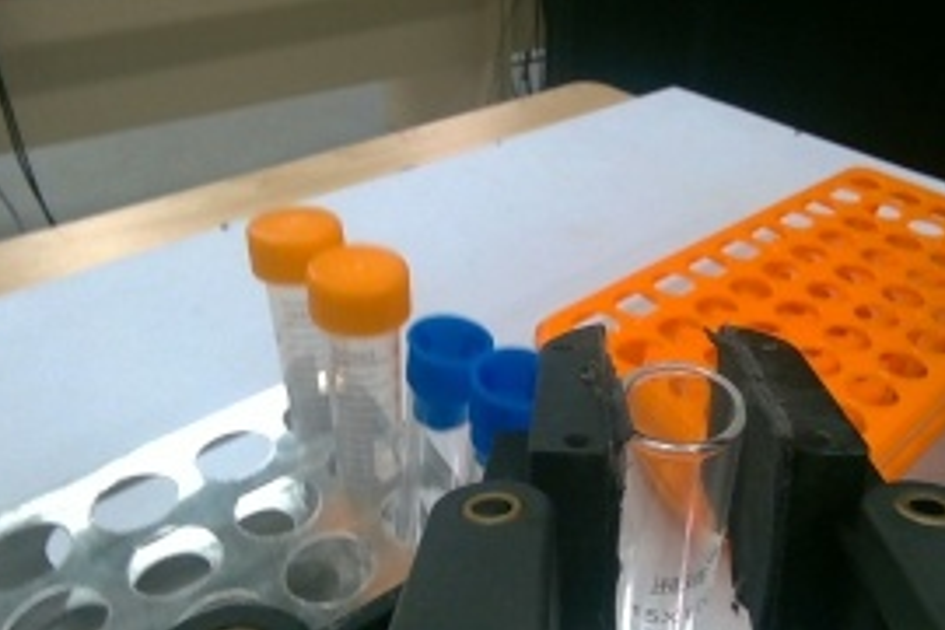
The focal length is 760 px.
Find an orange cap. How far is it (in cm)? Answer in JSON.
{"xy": [358, 271], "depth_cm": 15.4}
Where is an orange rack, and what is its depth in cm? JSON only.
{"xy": [908, 285], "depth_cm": 31.8}
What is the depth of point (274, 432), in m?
0.19
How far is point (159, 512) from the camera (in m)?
0.18
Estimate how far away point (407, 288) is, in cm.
15.9
